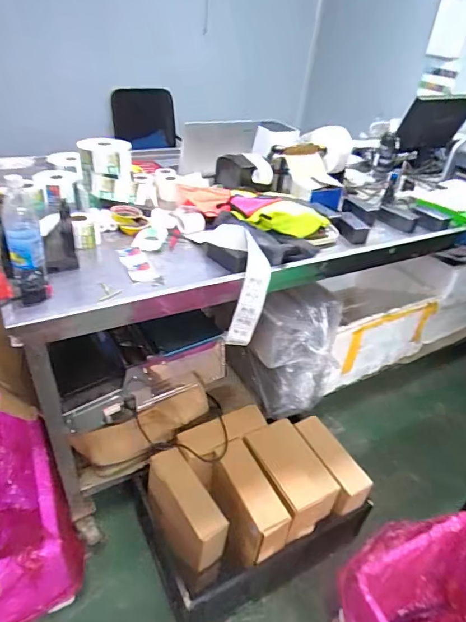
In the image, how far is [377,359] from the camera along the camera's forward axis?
5.150 ft

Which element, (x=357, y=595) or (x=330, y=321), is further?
(x=330, y=321)

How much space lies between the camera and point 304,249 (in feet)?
3.642

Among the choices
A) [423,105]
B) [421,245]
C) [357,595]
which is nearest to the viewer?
[357,595]

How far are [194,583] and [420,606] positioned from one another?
657 millimetres

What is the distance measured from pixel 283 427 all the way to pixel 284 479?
0.197 meters

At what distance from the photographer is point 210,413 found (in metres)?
1.326

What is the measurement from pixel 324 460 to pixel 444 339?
1034mm

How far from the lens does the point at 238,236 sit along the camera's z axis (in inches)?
40.47

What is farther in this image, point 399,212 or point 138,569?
point 399,212

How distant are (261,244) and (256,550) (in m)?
0.767

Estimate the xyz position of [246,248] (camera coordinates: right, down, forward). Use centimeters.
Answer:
(3.4, -15.6, 102.8)

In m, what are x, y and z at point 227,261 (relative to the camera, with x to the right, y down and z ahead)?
(-0.014, -0.127, 1.057)

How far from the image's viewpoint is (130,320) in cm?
91.0

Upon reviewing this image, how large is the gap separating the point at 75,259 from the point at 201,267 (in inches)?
11.96

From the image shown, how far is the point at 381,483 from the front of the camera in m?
1.554

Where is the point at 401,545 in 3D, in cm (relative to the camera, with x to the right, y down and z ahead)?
(42.1, 58.4, 102.8)

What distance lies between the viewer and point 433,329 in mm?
1761

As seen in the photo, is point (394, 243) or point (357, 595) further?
point (394, 243)

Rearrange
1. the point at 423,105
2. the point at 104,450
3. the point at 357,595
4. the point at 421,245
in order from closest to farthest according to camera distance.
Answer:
1. the point at 357,595
2. the point at 104,450
3. the point at 421,245
4. the point at 423,105

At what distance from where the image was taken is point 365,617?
92.9 centimetres

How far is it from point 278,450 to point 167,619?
1.690ft

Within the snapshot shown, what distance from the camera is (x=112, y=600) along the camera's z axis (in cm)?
110.6
